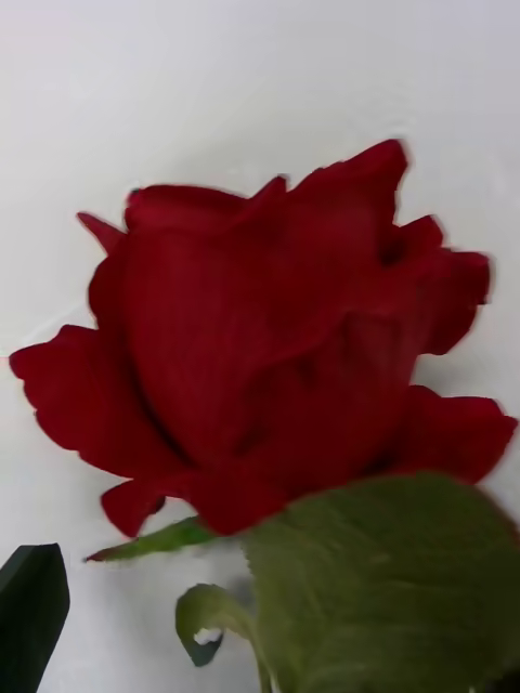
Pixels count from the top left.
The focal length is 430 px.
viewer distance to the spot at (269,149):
12.3 cm
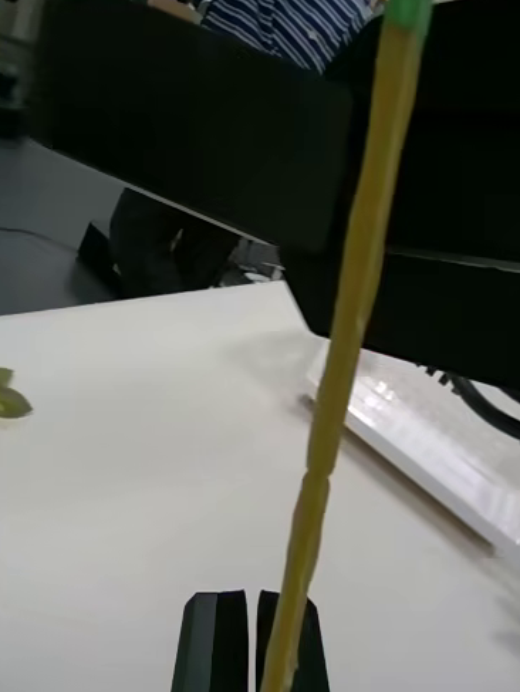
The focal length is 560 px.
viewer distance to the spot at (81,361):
58.8 cm
